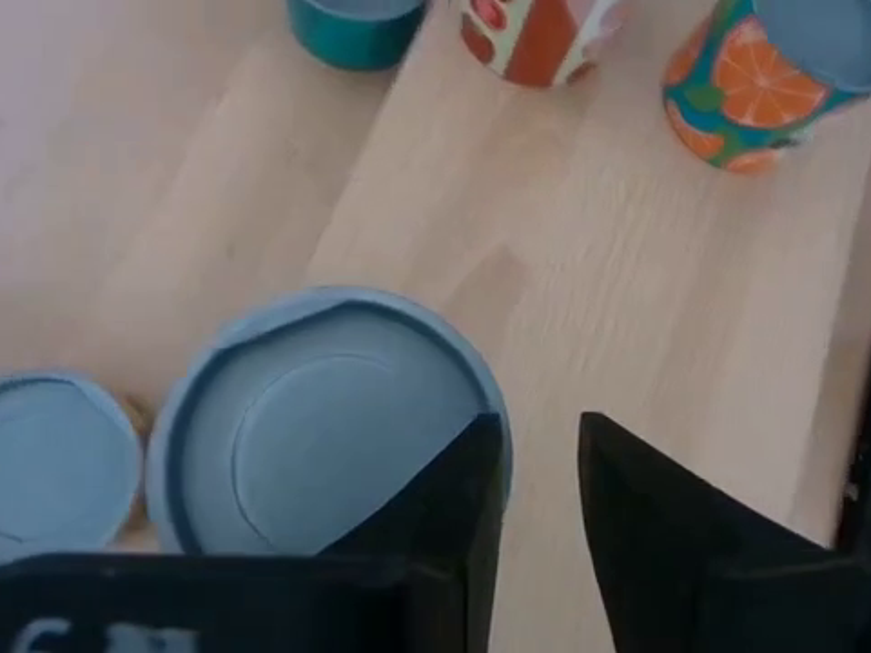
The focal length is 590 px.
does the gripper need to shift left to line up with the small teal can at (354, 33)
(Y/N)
Y.
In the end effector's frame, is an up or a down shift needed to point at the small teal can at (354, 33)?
You'd move up.
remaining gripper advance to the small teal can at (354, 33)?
16.9 cm from the fingertips.
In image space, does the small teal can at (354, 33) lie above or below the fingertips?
The small teal can at (354, 33) appears above the fingertips in the frame.
